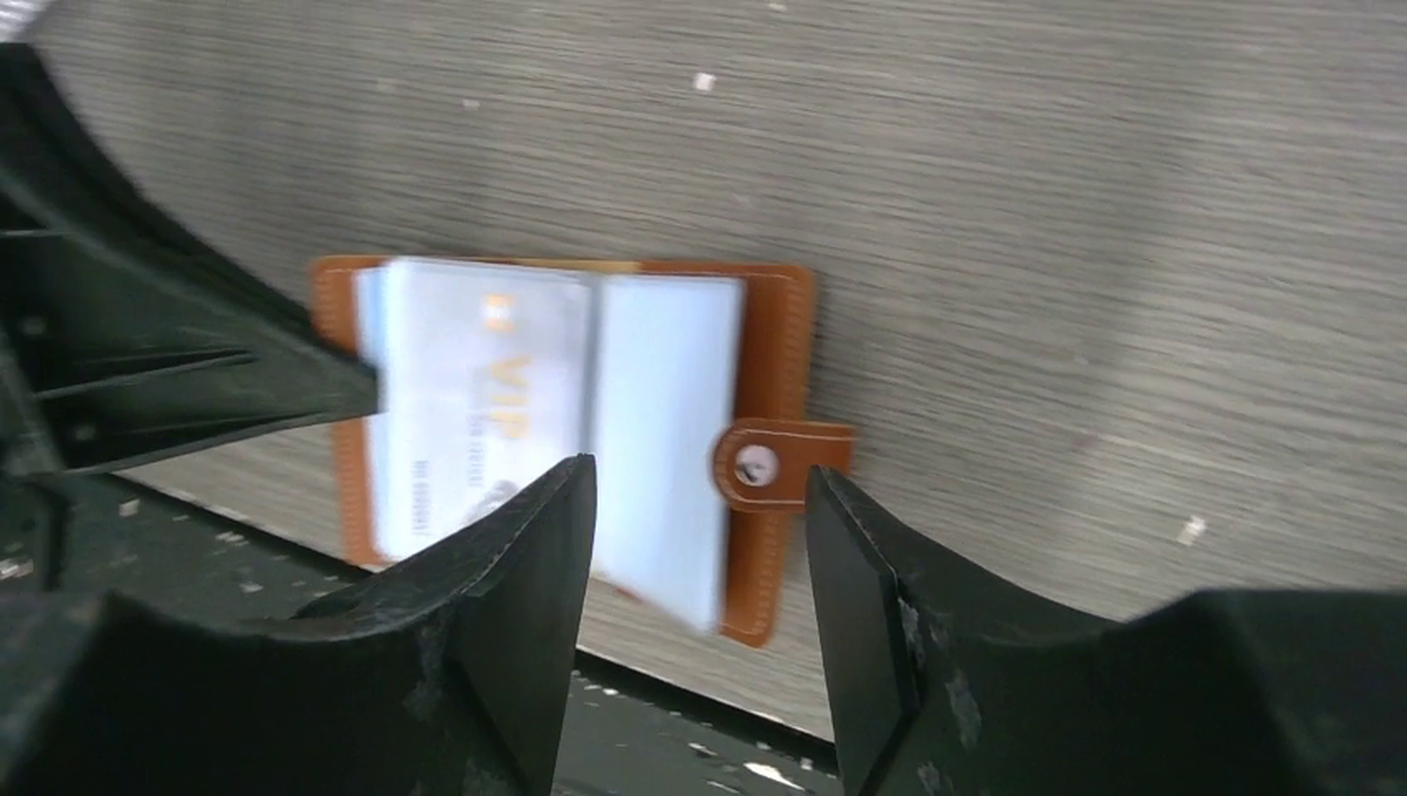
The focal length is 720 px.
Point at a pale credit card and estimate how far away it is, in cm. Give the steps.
Position in the image: (485, 324)
Edges: (382, 408), (583, 414)
Size in the image = √((583 − 382)² + (414 − 408)²) = 201 px
True size ≈ 6.0 cm
Distance = focal length × true size ÷ size in the image = 720 × 6.0 ÷ 201 = 21.5 cm
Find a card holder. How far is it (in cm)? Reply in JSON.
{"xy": [769, 448], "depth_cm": 17.6}
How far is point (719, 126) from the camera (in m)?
0.214
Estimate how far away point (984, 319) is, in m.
0.199
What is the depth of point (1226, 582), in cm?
18.9
